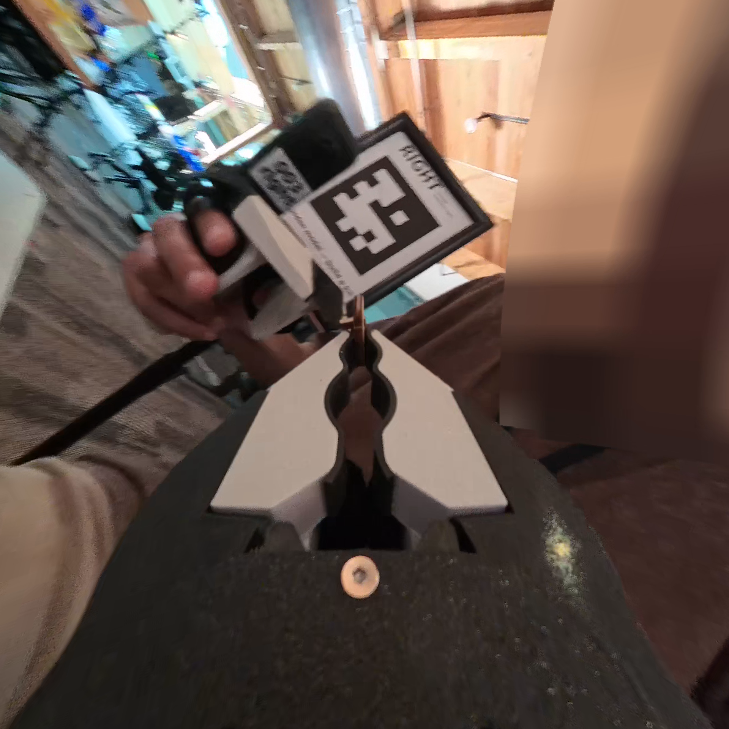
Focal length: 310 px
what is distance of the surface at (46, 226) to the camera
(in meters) 1.595 m.
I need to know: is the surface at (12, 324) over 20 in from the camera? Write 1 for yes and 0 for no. 1
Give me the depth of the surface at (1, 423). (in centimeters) 80.6 cm.
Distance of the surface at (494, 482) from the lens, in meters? 0.069 m.
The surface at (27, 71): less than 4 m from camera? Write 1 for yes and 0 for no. 1
